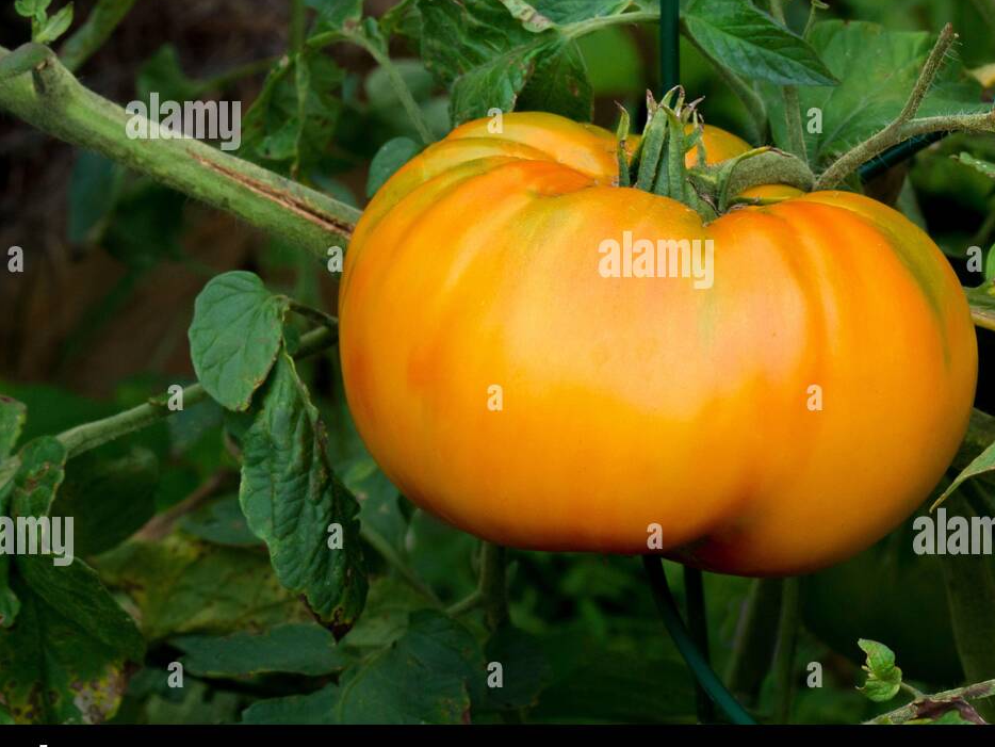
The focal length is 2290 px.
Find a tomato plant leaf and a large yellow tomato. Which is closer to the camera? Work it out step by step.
Tomato plant leaf: at (300, 502), depth ≈ 42.1 cm
Large yellow tomato: at (650, 362), depth ≈ 36.4 cm
Compare the depths: 36.4 < 42.1
Closer to the camera: large yellow tomato
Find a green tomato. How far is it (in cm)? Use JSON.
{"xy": [924, 607], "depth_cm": 50.0}
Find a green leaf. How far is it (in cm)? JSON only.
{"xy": [60, 617], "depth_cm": 45.0}
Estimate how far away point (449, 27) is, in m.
0.448
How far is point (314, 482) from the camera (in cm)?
42.3
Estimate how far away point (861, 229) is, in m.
0.384
